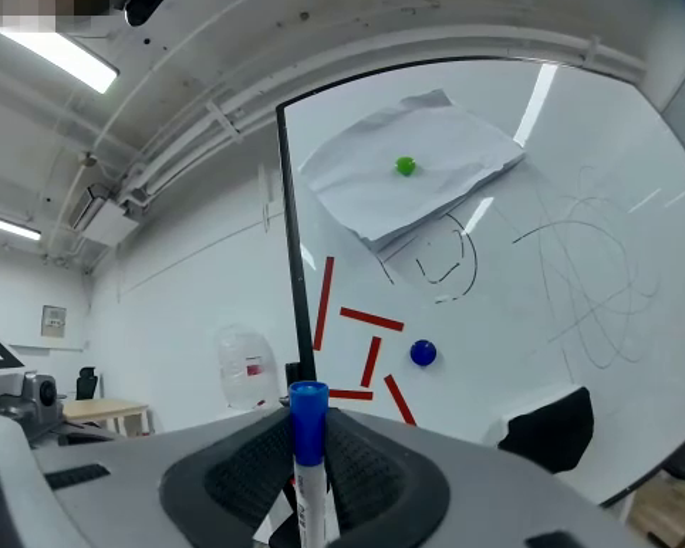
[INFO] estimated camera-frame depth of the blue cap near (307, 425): 9 cm.
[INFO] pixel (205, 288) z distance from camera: 154 cm.
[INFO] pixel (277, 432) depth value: 8 cm.
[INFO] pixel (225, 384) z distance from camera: 100 cm.
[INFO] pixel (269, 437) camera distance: 7 cm.
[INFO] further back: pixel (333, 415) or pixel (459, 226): Pixel (459, 226).
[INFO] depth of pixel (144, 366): 152 cm.
